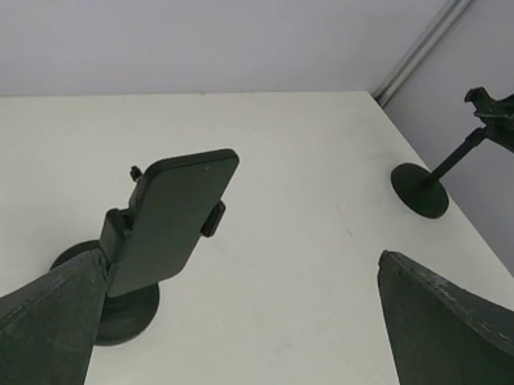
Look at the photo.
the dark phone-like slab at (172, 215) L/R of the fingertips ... left
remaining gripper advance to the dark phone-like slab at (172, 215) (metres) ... 0.133
